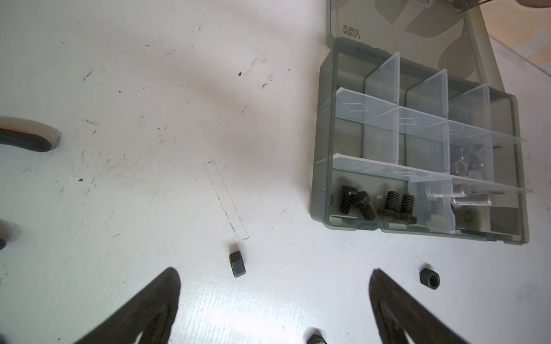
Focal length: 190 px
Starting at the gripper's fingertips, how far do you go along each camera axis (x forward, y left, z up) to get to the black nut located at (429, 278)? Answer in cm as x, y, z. [15.7, -20.3, -8.2]
